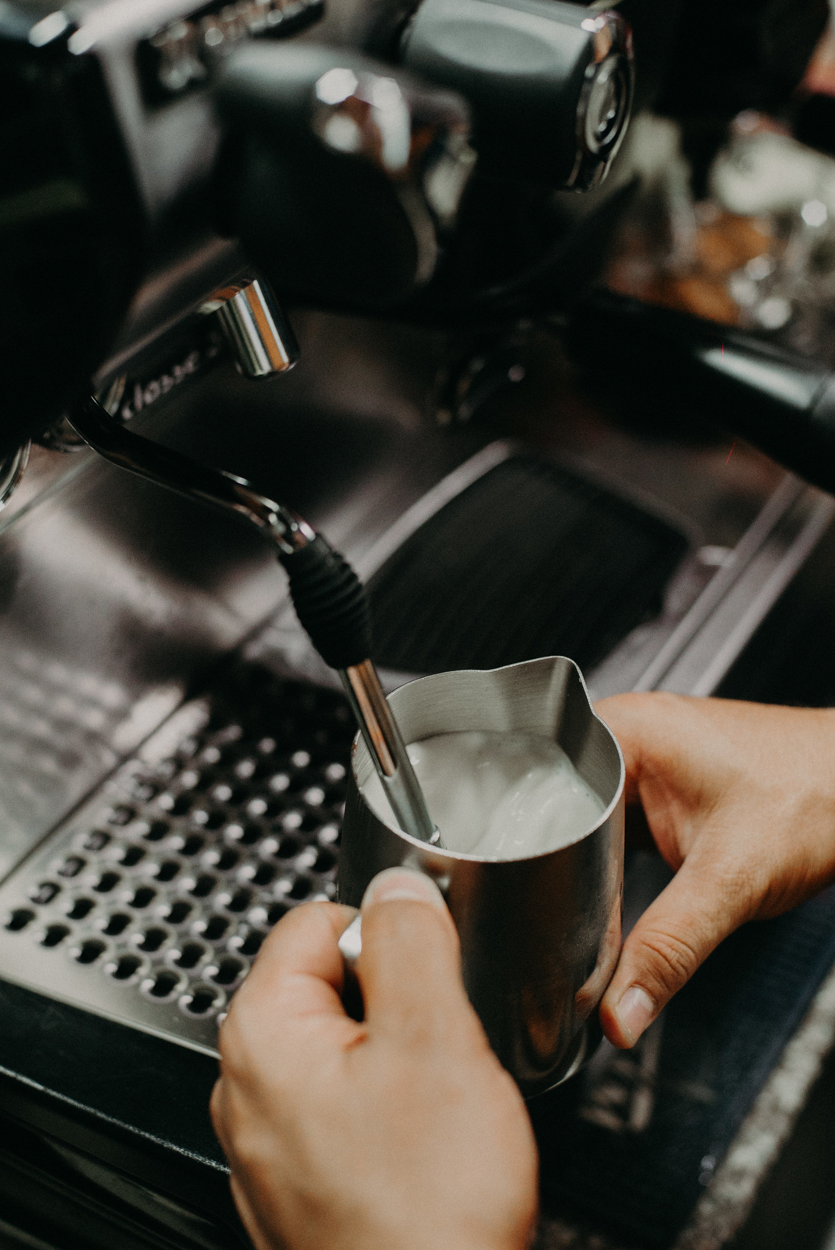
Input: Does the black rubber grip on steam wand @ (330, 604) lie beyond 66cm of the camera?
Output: no
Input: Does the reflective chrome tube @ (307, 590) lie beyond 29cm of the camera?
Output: yes
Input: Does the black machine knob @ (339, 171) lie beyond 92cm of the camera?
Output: no
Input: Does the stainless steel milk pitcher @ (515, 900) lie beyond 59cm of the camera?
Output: no
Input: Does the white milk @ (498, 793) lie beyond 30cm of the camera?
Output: yes
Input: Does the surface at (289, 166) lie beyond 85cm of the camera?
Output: no
